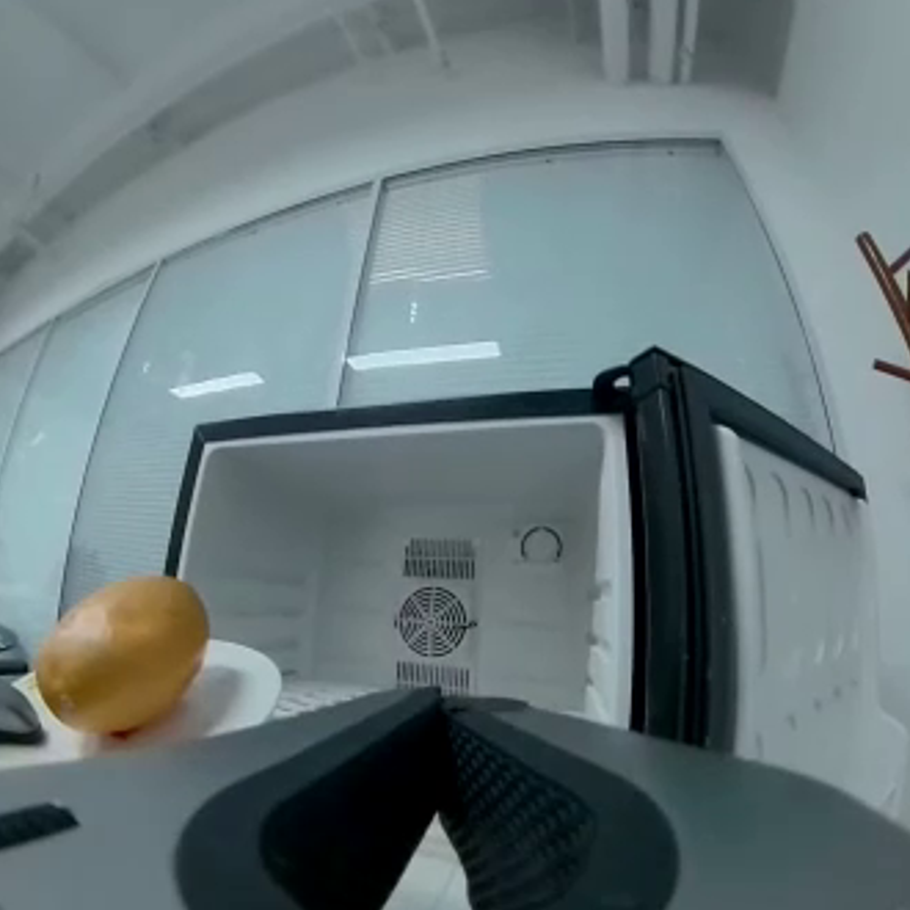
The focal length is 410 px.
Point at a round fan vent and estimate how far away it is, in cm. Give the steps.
Position in the image: (431, 619)
Edge pixels: (408, 597), (457, 646)
Span in pixels = sqrt((457 - 408)^2 + (646 - 597)^2) = 69 px
Actual span: about 7.8 cm
Depth = focal length * actual span / span in pixels = 410 * 7.8 / 69 = 46.3 cm
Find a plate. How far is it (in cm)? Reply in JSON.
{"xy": [235, 688], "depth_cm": 19.2}
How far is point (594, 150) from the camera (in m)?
0.940
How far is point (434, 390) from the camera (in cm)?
87.2
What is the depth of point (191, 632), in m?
0.169
